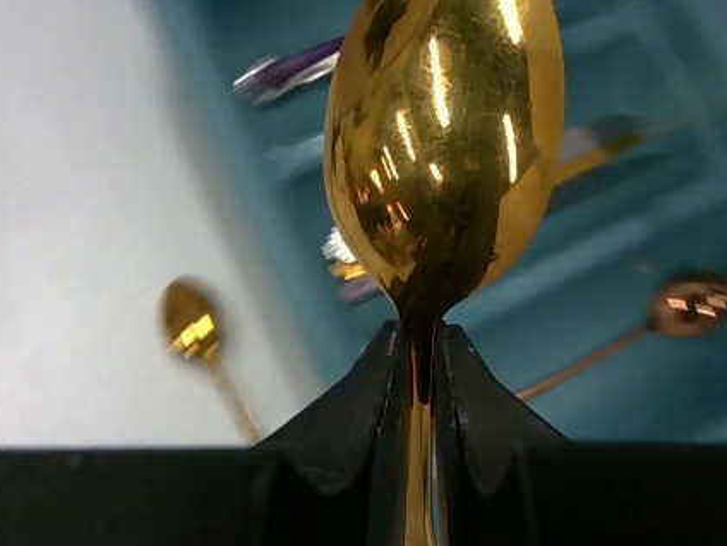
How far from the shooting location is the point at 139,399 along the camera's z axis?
0.41 m

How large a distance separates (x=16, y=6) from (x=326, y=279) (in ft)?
0.87

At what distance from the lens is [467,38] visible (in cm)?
11.4

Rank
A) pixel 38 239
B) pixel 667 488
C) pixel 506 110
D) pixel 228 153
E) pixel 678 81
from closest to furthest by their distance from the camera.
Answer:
1. pixel 667 488
2. pixel 506 110
3. pixel 228 153
4. pixel 678 81
5. pixel 38 239

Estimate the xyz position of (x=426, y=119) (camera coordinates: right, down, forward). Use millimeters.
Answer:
(11, -27, 117)

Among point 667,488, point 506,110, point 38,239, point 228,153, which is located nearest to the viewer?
point 667,488

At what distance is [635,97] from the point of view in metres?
0.43

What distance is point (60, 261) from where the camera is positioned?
1.376ft

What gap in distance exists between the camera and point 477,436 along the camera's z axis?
0.08 m

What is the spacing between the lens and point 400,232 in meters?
0.12

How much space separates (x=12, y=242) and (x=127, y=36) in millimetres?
147

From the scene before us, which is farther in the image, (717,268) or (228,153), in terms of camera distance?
(717,268)

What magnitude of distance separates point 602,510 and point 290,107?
16.40 inches

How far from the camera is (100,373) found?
41.2 cm

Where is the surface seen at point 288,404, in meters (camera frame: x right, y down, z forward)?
(-0.044, 0.079, 0.416)

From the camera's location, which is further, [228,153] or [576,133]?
[576,133]

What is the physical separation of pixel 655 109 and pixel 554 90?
13.60 inches

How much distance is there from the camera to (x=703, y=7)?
0.37 m

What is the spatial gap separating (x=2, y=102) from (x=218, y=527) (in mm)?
460

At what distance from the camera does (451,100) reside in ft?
0.38

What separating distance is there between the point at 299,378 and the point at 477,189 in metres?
0.31

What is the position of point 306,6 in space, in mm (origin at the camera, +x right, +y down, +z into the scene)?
(-36, -170, 426)

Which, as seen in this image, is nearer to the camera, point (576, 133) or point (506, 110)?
point (506, 110)
